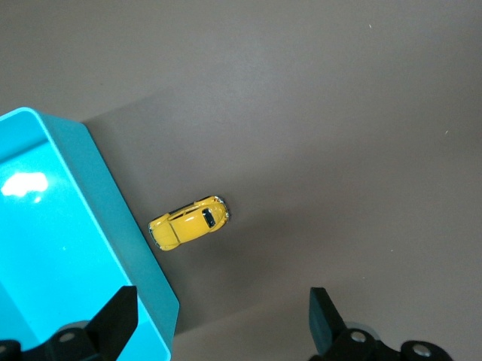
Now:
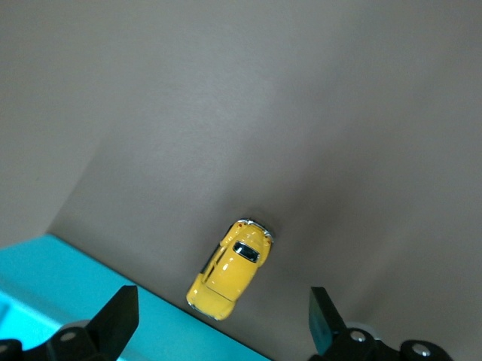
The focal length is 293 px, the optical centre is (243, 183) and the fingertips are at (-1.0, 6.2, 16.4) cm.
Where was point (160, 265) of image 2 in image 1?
[145, 193]
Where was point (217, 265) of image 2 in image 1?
[186, 214]
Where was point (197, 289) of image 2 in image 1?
[161, 222]
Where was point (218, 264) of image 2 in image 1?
[187, 214]
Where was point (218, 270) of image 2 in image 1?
[184, 218]
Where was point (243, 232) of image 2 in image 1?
[214, 204]
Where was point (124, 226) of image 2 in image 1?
[140, 153]
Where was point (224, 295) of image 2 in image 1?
[177, 236]
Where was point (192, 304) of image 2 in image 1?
[150, 229]
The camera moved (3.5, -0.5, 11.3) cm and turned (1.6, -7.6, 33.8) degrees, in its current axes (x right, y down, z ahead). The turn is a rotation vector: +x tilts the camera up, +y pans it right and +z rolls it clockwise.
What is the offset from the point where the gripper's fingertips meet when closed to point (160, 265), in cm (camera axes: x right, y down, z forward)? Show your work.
Match in image 1: (145, 193)
Lens distortion: small
Corrected for the turn = (145, 193) rotated by (-1.6, 7.6, -33.8) degrees = (208, 241)
Parallax in x = 208 - 160 = 48 px
Pixels from centre = 208 - 243 = -35 px
Depth = (focal length · move right - pixels from centre · move ahead) / parallax = (293 · 3.5 - (-35) · 11.3) / 48 = (1025.5 - (-395.5)) / 48 = 1421 / 48 = 29.6 cm
Right of the camera = (x - centre x) · depth / focal length = (160 - 243) · 29.6 / 293 = -8.4 cm
Down from the camera = (y - centre y) · depth / focal length = (265 - 183) · 29.6 / 293 = 8.3 cm
Offset = (right, down, depth) - fingertips = (-8.4, 8.3, 29.6) - (-1.0, 6.2, 16.4) = (-7.4, 2.1, 13.2) cm
Between the fingers? no
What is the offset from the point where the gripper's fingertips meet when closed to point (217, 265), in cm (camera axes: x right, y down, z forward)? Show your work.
Match in image 1: (186, 214)
Lens distortion: small
Corrected for the turn = (186, 214) rotated by (-1.6, 7.6, -33.8) degrees = (252, 237)
Parallax in x = 252 - 217 = 35 px
Pixels from centre = 252 - 243 = 9 px
Depth = (focal length · move right - pixels from centre · move ahead) / parallax = (293 · 3.5 - 9 · 11.3) / 35 = (1025.5 - 101.7) / 35 = 923.8 / 35 = 26.4 cm
Right of the camera = (x - centre x) · depth / focal length = (217 - 243) · 26.4 / 293 = -2.3 cm
Down from the camera = (y - centre y) · depth / focal length = (265 - 183) · 26.4 / 293 = 7.4 cm
Offset = (right, down, depth) - fingertips = (-2.3, 7.4, 26.4) - (-1.0, 6.2, 16.4) = (-1.3, 1.2, 10.0) cm
Between the fingers? no
